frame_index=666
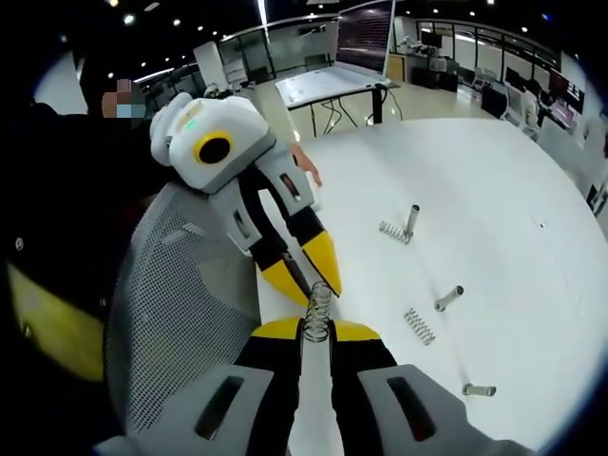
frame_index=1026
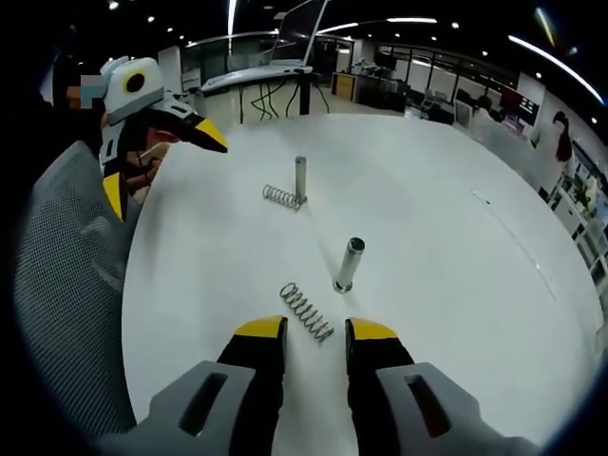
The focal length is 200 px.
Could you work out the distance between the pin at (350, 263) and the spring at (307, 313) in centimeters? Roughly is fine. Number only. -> 6
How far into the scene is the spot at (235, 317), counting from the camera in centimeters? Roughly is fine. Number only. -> 14
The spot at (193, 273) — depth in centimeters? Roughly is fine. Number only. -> 17
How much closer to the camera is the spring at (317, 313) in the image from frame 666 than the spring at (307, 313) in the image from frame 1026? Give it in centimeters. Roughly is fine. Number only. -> 3
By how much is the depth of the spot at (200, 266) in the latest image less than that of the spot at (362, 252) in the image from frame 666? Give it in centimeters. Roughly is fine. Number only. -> 11
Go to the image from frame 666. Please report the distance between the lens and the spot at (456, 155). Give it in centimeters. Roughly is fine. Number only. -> 38
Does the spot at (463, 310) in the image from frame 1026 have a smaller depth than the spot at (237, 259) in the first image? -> yes
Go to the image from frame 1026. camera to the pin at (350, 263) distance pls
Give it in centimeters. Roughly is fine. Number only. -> 14
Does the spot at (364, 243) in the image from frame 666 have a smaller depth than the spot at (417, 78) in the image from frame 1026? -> yes
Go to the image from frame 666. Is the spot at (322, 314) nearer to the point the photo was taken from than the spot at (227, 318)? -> yes
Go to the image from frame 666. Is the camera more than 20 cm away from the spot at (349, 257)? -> yes
